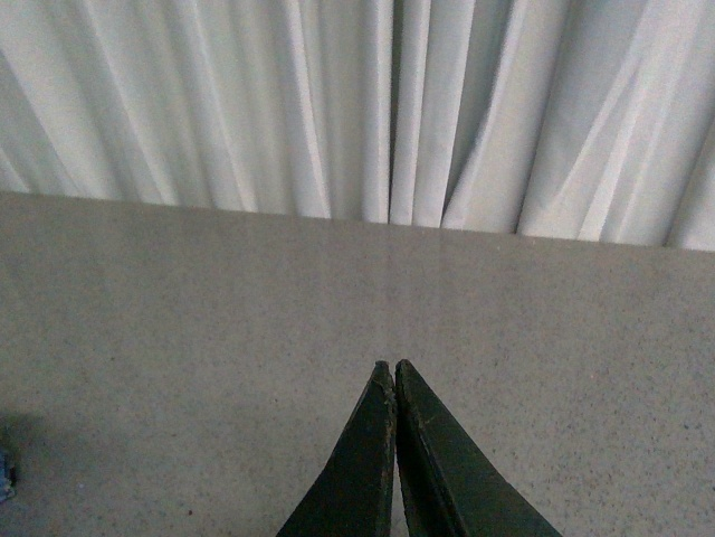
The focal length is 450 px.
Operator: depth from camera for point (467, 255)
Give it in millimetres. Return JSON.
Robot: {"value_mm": 567}
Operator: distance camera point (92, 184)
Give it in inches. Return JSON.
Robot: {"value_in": 28.6}
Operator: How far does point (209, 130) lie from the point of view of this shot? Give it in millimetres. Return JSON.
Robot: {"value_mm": 624}
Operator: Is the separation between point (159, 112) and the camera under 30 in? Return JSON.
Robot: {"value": true}
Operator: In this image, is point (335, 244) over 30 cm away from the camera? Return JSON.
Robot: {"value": true}
